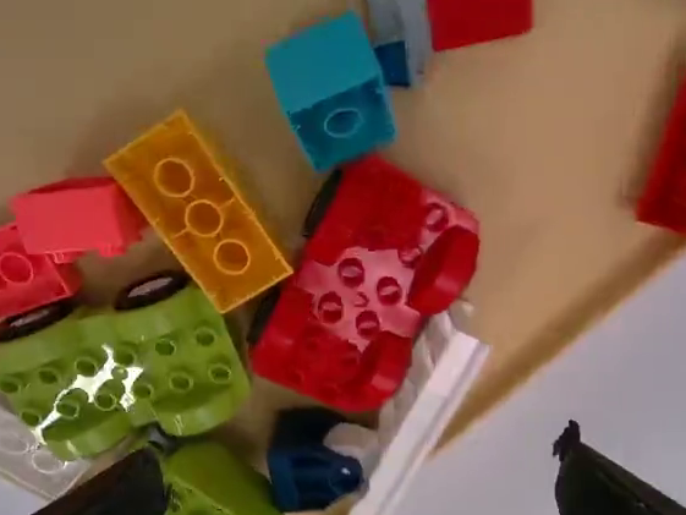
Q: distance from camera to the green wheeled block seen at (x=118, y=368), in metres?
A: 0.185 m
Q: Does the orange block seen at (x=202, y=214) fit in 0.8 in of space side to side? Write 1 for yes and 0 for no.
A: 0
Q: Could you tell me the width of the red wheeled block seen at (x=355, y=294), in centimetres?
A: 5.3 cm
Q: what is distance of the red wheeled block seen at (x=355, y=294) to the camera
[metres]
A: 0.177 m
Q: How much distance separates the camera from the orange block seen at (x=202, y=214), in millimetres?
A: 166 mm
